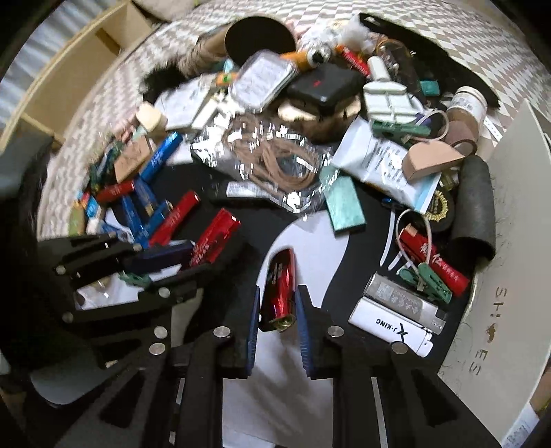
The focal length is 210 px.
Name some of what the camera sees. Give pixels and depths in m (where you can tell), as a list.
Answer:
- red lighter (280, 286)
- cluttered black-and-white mat (309, 248): 0.172 m
- silver lighter (403, 298): 0.135 m
- black case (323, 86): 0.167 m
- white lighter (392, 330): 0.131 m
- grey box (517, 242)

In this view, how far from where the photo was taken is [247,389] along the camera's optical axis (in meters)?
0.151

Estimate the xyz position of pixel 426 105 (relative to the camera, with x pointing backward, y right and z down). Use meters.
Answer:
(-0.170, 0.176, -0.156)

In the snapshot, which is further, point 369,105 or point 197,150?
point 197,150

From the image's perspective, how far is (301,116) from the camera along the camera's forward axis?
0.187 metres

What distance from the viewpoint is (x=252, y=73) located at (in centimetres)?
19.0

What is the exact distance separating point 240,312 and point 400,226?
13.8 centimetres

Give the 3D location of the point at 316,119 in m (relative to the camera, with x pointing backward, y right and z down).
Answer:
(-0.180, 0.037, -0.113)

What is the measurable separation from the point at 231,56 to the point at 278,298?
292 millimetres

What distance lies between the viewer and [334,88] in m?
0.164

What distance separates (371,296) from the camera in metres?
0.143

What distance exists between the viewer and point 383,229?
162mm

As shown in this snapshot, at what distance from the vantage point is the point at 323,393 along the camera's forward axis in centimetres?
13.5

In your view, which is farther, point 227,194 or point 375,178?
point 227,194

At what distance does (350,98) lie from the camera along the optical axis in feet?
0.563

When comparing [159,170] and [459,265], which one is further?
[159,170]

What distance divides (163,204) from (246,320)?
7.38 inches

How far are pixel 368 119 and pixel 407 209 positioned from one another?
94 millimetres
